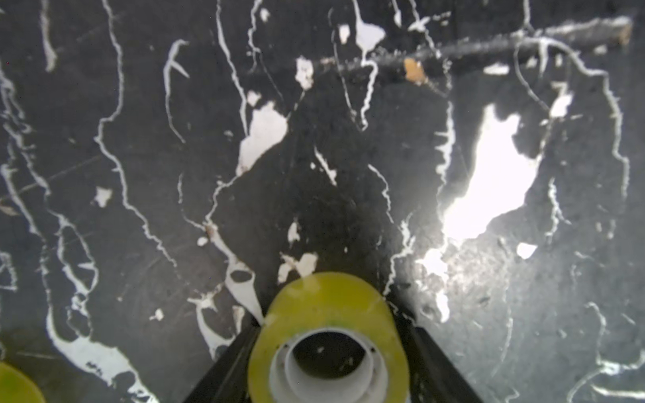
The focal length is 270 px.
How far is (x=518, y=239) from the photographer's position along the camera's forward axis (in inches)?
3.39

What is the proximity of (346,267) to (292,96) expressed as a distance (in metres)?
0.055

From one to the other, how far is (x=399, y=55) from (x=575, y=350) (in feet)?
0.379

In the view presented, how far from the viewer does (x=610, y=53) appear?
7.2 cm

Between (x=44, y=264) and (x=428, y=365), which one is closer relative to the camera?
(x=428, y=365)

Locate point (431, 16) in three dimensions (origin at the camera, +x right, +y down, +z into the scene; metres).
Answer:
(0.031, -0.049, 0.072)

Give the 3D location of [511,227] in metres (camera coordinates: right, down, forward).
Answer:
(0.062, 0.008, 0.085)

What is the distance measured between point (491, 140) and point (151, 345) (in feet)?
0.442

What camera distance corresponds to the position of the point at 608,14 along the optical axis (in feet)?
0.227

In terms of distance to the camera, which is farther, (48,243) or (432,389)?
(48,243)

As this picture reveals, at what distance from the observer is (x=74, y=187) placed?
3.56 inches

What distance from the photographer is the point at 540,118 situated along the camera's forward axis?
7.7cm

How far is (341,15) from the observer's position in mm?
74

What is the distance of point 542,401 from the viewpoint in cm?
10.0

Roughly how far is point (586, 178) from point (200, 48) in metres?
0.124

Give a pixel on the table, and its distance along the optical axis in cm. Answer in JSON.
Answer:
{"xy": [127, 123], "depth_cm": 8.5}

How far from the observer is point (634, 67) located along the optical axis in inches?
2.83
